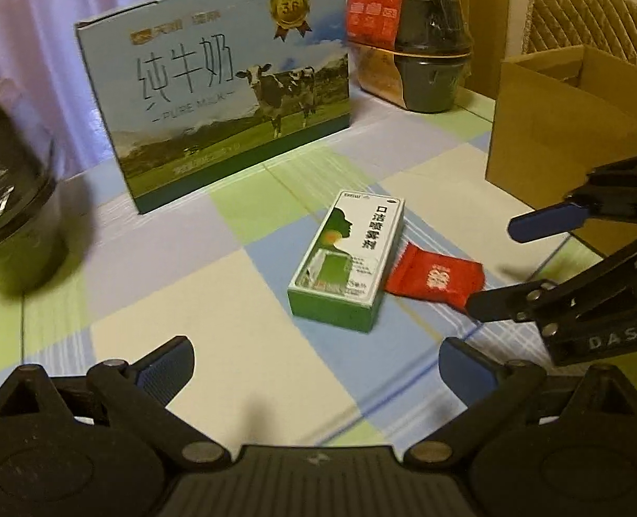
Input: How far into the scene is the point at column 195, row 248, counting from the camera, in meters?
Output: 0.326 meters
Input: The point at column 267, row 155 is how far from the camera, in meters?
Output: 0.416 meters
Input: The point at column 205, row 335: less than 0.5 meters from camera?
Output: Yep
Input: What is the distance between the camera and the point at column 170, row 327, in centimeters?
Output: 26.8 centimeters
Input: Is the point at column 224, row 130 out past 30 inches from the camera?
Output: Nope
